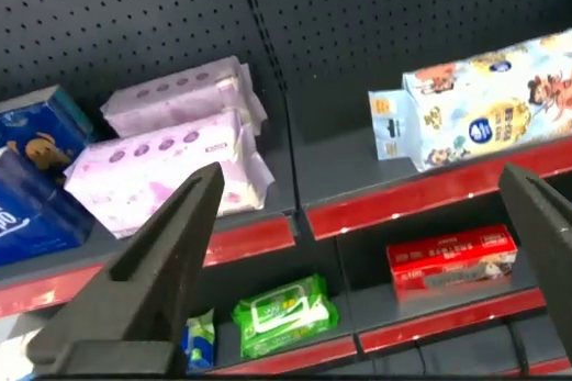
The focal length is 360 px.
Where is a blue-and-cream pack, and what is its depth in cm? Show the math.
Position in the image: (504, 99)
Opposite edges: (480, 55), (504, 149)
Apparent size = sqrt((504 - 480)**2 + (149 - 55)**2) = 97 px
True size ~ 11.3 cm
Distance = focal length * true size / apparent size = 360 * 11.3 / 97 = 41.9 cm
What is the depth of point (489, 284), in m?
0.750
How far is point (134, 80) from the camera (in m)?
0.605
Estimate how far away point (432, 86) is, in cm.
39.4
